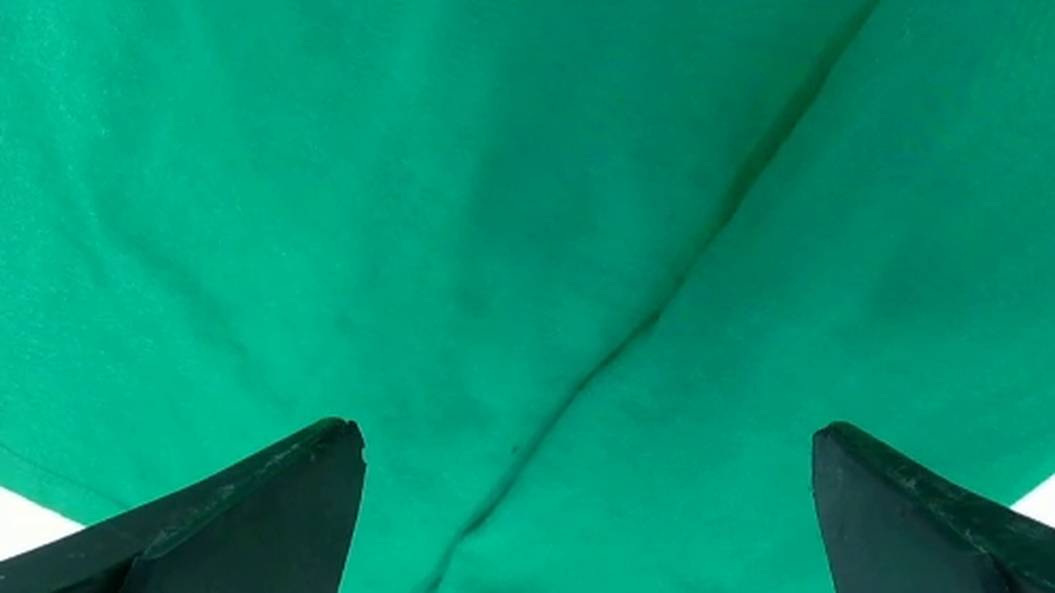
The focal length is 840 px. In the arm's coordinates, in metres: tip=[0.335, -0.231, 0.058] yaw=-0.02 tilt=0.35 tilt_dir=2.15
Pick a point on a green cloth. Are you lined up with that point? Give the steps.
Green cloth: at (588, 154)
Where the gripper would land: (621, 315)
Offset right in the picture ≈ -0.006 m
Offset up in the picture ≈ 0.036 m
Picture right, in the arm's axes = (cos(yaw), sin(yaw)) = (cos(-0.02), sin(-0.02)) = (1.000, -0.020)
Picture up, in the arm's axes = (-sin(yaw), cos(yaw)) = (0.020, 1.000)
Move = offset right × picture right + offset up × picture up = -0.006 × (1.000, -0.020) + 0.036 × (0.020, 1.000) = (-0.005, 0.036) m
New position = tip + move = (0.335, -0.231) + (-0.005, 0.036) = (0.330, -0.195) m
Distance to move = √((-0.005)² + 0.036²) = 0.036 m
Lined up (within 0.02 m)? 0.036 ≥ 0.02, so no
